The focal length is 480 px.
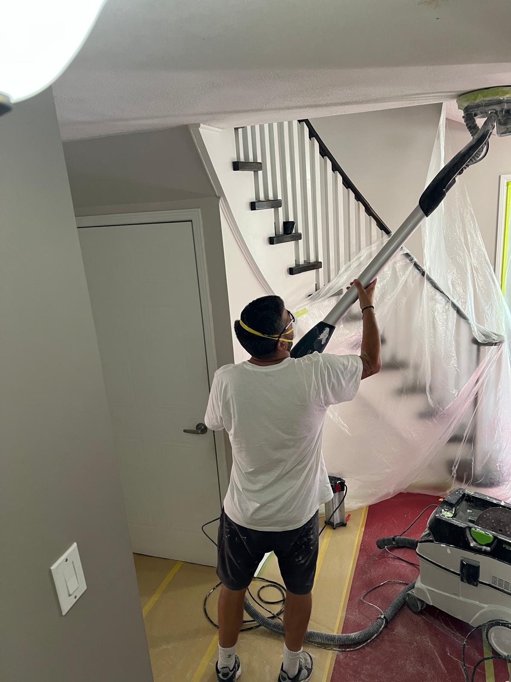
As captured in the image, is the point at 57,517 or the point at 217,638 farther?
the point at 217,638

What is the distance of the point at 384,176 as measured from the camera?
146 inches

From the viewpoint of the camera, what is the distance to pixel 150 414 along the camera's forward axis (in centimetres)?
261

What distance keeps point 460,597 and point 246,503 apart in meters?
1.08

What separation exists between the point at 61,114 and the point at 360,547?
2.52 metres

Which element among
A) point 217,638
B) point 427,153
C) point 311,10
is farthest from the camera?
point 427,153

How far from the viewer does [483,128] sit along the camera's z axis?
4.94 ft

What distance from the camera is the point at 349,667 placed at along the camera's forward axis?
6.55 ft

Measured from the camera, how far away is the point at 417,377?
2.89 m

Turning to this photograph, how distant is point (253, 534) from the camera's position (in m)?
1.77

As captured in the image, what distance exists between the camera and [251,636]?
218 cm

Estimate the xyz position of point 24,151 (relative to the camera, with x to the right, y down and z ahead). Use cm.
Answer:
(-42, -35, 88)

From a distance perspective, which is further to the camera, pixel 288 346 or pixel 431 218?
pixel 431 218

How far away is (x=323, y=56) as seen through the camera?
35.6 inches

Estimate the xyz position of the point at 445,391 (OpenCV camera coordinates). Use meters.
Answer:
(1.12, 0.30, 2.84)

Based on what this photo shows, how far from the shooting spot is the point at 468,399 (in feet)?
9.11

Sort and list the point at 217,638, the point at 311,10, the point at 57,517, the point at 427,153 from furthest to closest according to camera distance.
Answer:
the point at 427,153 → the point at 217,638 → the point at 57,517 → the point at 311,10

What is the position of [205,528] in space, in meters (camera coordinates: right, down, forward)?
(-0.27, 1.02, 2.63)

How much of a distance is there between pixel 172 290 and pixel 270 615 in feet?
5.31

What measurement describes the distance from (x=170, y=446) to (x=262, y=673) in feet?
3.69

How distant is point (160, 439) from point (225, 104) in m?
1.77

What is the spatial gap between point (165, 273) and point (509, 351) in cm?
194

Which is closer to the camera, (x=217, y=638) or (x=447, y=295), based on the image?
(x=217, y=638)
